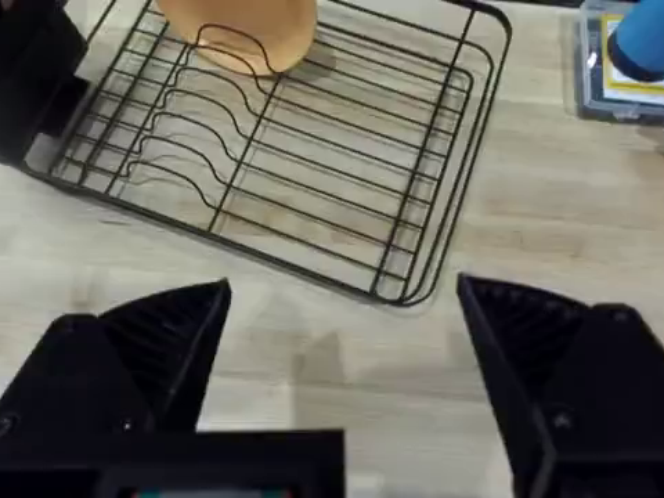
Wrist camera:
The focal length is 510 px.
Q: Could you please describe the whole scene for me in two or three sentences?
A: The camera looks down past two black gripper fingers at a pale tabletop. A dark wire rack lies on it, with a tan rounded object at its far edge and a dark object at its left end. A clear case and something blue are in the upper right corner.
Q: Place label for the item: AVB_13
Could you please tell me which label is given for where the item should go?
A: The item should go to the place labelled AVB_13.
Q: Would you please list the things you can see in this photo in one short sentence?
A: I can see a black wire rack, a tan rounded object, a dark object on the left, a clear plastic case, a blue object and the black gripper fingers.
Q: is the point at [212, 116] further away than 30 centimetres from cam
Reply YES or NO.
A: YES.
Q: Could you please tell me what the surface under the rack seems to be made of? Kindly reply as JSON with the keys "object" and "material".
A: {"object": "surface", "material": "wood or wood-look laminate"}
